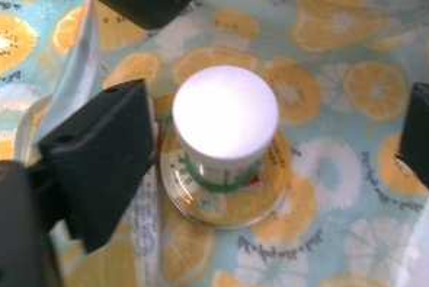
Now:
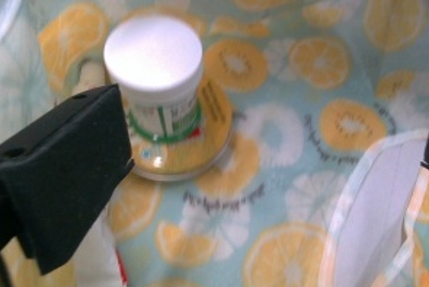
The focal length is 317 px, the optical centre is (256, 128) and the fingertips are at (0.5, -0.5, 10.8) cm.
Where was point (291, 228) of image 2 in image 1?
[351, 282]
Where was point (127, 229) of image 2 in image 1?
[181, 278]
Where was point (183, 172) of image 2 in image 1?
[242, 222]
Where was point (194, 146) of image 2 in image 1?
[253, 194]
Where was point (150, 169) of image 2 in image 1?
[207, 217]
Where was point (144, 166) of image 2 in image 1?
[201, 214]
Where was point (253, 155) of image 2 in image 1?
[310, 196]
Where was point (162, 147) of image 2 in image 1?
[220, 196]
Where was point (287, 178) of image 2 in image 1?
[345, 222]
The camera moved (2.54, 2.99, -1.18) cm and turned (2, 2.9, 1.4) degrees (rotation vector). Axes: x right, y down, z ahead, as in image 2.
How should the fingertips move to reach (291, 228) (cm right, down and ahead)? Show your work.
Same point in image 1: (351, 282)
Lens distortion: small
Corrected for the turn = (351, 282) rotated by (-2, -2.9, -1.4) degrees = (339, 291)
Shift in y = 291 - 228 = 63 px
Pixels from centre = 291 - 128 = 163 px
Depth = (focal length · move down - pixels from centre · move ahead) / shift = (317 · 2.99 - 163 · (-1.18)) / 63 = (947.83 - (-192.34)) / 63 = 1140.17 / 63 = 18.1 cm
Right of the camera = (x - centre x) · depth / focal length = (291 - 256) · 18.1 / 317 = 2.0 cm
Down from the camera = (y - centre y) · depth / focal length = (228 - 128) · 18.1 / 317 = 5.7 cm
From the fingertips = (right, down, depth) - fingertips = (2.0, 5.7, 18.1) - (0.5, -0.5, 10.8) = (1.5, 6.2, 7.3) cm
Between the fingers? no
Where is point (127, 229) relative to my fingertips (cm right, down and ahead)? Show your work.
Same point in image 1: (181, 278)
Lens distortion: small
Corrected for the turn = (181, 278) rotated by (-2, -2.9, -1.4) degrees = (166, 296)
Shift in y = 296 - 229 = 67 px
Pixels from centre = 296 - 128 = 168 px
Depth = (focal length · move down - pixels from centre · move ahead) / shift = (317 · 2.99 - 168 · (-1.18)) / 67 = (947.83 - (-198.24)) / 67 = 1146.07 / 67 = 17.1 cm
Right of the camera = (x - centre x) · depth / focal length = (127 - 256) · 17.1 / 317 = -7.0 cm
Down from the camera = (y - centre y) · depth / focal length = (229 - 128) · 17.1 / 317 = 5.4 cm
From the fingertips = (right, down, depth) - fingertips = (-7.0, 5.4, 17.1) - (0.5, -0.5, 10.8) = (-7.5, 5.9, 6.3) cm
Between the fingers? no
